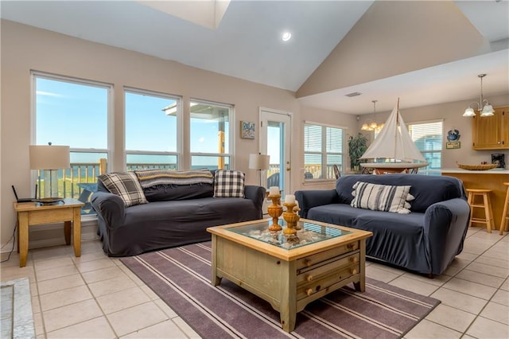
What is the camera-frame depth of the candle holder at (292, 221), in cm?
199.8
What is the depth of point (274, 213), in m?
2.10
